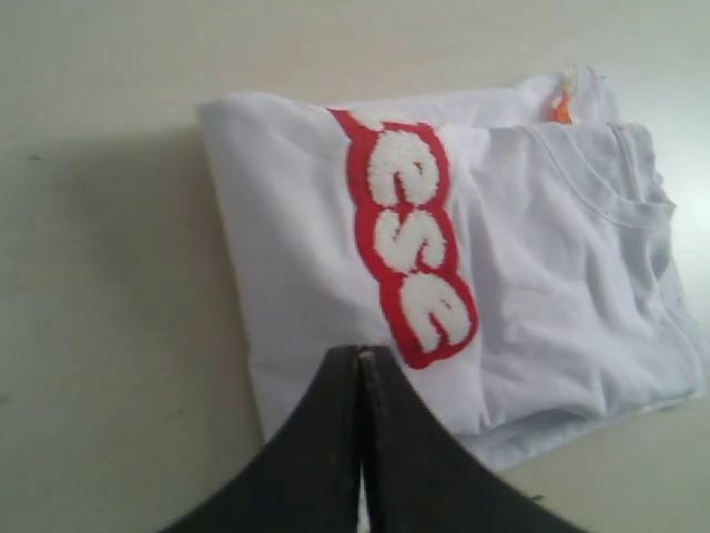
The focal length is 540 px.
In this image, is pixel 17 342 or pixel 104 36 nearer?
pixel 17 342

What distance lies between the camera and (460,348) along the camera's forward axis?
0.285m

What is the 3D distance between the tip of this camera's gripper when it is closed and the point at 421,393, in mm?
150

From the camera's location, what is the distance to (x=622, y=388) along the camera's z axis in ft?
1.051

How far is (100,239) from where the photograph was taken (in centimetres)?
26.1

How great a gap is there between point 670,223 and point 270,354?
0.297 meters

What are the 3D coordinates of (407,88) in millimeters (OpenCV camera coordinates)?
(36, -100, 358)

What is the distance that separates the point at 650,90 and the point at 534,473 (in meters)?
0.327

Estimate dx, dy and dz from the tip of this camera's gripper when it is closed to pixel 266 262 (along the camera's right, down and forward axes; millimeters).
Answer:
(-41, -22, 128)

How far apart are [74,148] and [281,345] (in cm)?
13.8

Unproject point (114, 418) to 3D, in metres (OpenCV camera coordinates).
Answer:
(-0.106, 0.078, 0.245)

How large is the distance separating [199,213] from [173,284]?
0.039 meters

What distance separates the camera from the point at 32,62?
0.268 metres

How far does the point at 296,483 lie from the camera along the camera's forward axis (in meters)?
0.068

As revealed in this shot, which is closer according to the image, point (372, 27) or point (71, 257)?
point (71, 257)

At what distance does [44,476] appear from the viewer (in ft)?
0.752

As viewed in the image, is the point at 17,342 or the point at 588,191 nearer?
the point at 17,342

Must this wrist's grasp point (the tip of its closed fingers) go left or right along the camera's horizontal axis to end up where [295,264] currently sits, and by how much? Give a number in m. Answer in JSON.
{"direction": "left", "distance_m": 0.027}

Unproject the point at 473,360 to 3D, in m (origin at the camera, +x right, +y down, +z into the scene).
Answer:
(0.064, 0.063, 0.292)

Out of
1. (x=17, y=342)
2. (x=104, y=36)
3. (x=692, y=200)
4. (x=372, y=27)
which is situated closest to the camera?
(x=17, y=342)

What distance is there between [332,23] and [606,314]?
25.2cm

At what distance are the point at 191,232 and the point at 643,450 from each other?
316 millimetres

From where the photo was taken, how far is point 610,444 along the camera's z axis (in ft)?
1.146

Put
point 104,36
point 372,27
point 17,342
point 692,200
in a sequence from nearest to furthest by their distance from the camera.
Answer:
point 17,342 < point 104,36 < point 372,27 < point 692,200

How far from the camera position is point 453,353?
282mm

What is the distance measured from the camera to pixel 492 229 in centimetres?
32.4

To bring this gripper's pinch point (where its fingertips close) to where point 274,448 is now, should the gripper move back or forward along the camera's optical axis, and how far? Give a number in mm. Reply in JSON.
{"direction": "back", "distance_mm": 41}
